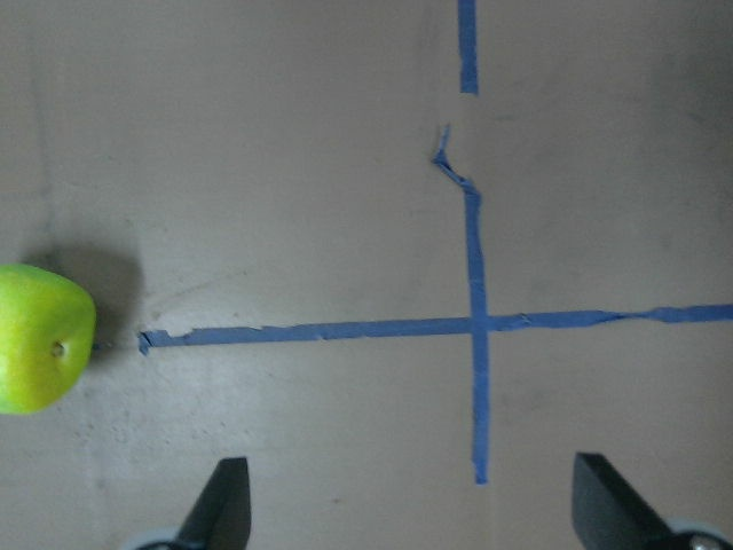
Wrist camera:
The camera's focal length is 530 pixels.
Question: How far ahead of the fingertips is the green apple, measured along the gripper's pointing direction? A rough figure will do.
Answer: 12cm

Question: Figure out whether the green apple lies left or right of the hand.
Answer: left

